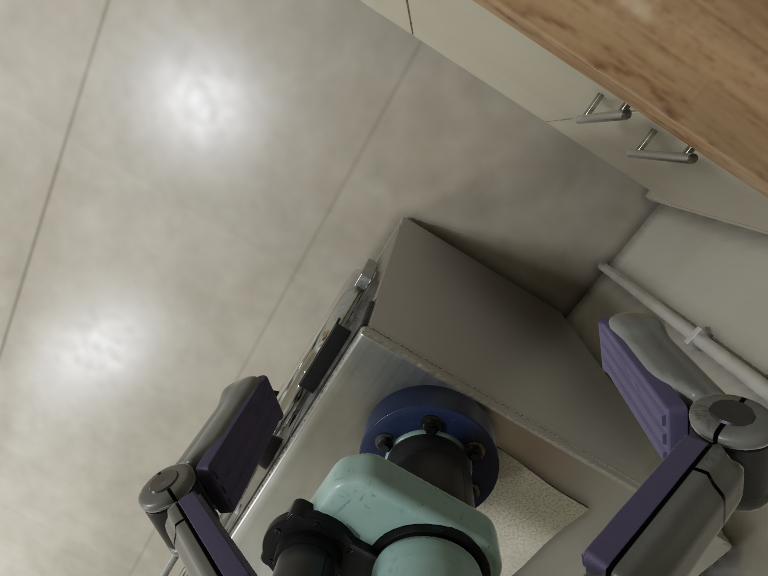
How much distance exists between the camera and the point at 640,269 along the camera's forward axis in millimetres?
1175

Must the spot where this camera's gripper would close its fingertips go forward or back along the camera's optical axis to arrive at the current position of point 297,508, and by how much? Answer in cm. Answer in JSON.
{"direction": "forward", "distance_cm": 27.0}

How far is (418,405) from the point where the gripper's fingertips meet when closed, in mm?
405

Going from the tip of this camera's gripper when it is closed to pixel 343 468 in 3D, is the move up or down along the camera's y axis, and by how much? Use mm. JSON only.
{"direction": "down", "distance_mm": 140}

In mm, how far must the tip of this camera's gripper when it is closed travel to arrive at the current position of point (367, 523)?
329

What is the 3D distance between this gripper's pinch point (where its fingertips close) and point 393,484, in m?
0.30

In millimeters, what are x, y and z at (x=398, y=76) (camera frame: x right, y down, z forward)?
(40, -577, 1223)

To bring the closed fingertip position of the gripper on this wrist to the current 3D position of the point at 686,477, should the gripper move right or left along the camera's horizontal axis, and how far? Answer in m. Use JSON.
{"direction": "right", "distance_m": 0.034}

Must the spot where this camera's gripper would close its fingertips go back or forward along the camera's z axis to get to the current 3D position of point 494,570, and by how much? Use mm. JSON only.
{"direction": "forward", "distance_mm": 273}

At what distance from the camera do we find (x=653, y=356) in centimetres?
9.4

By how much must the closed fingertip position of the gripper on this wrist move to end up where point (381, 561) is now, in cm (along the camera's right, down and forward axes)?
(-1.4, 21.3, 25.9)

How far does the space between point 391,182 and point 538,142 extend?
423 mm

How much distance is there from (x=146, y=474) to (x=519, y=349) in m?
1.64

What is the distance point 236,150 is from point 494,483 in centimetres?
116.9

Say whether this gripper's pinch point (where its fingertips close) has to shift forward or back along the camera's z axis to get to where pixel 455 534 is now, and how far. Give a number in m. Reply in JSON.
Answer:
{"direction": "forward", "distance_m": 0.262}

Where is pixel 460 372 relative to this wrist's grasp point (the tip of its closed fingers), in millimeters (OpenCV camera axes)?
(89, 89, 465)

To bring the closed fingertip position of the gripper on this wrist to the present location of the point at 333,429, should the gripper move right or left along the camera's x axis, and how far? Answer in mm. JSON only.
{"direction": "left", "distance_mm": 79}

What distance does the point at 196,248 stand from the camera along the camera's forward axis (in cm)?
144.2

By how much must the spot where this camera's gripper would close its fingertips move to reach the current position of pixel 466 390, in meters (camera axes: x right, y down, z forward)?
(0.091, 0.105, 0.430)

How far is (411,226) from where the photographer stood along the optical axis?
1.26 m
